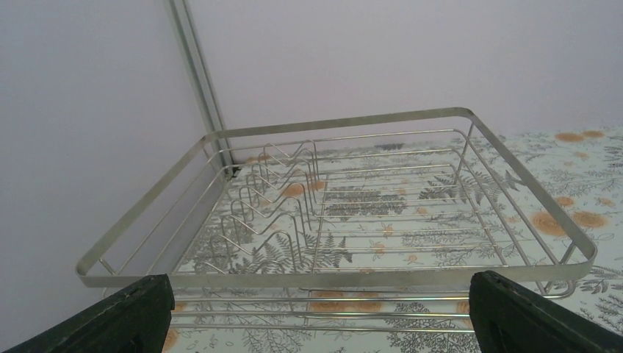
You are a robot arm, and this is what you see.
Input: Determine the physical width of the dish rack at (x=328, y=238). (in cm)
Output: 40.4
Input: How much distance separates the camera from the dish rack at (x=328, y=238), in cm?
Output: 42.3
